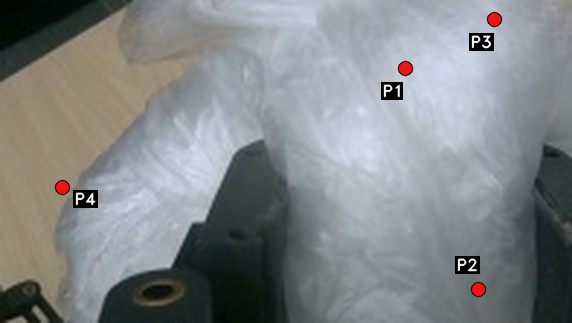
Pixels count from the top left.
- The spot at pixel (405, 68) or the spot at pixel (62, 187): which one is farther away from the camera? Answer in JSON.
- {"answer": "spot at pixel (62, 187)"}
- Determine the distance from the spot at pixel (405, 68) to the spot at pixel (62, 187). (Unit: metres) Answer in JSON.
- {"answer_m": 0.352}
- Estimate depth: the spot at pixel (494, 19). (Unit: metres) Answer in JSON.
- {"answer_m": 0.094}
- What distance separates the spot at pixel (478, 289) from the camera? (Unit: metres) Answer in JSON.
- {"answer_m": 0.086}
